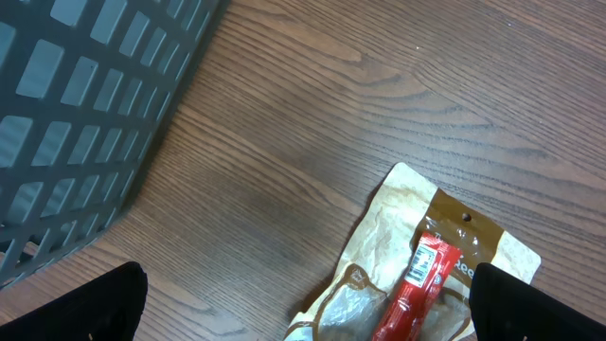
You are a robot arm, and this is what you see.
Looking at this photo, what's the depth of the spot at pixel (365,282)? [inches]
10.9 inches.
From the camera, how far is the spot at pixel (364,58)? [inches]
11.2 inches.
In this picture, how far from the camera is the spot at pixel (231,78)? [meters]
0.296 meters.
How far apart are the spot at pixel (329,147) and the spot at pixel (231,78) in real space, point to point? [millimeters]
115 millimeters.
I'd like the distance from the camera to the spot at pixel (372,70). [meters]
0.284 meters.
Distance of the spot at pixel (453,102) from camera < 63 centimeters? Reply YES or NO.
YES.
